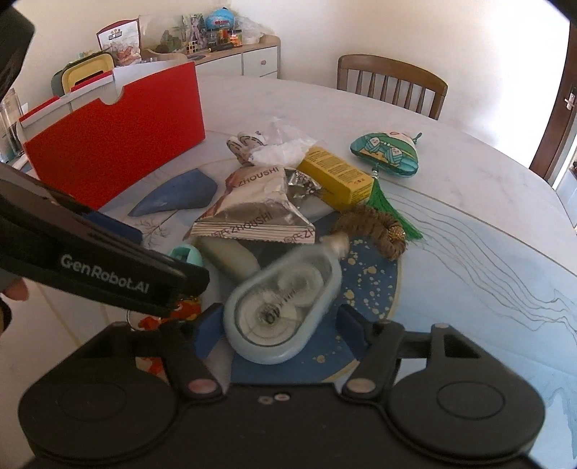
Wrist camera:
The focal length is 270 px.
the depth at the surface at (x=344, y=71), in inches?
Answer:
Around 34.6 inches.
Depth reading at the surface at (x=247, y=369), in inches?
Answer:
It's 5.5 inches away.
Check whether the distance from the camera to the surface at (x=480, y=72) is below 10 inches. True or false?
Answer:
False
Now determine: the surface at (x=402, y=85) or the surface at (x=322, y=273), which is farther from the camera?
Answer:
It would be the surface at (x=402, y=85).
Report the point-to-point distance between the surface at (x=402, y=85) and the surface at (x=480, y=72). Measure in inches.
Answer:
Close to 13.9 inches.
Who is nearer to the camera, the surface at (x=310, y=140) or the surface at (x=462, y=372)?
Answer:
the surface at (x=462, y=372)
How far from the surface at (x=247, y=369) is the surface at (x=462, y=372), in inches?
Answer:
Best guess: 4.6 inches.
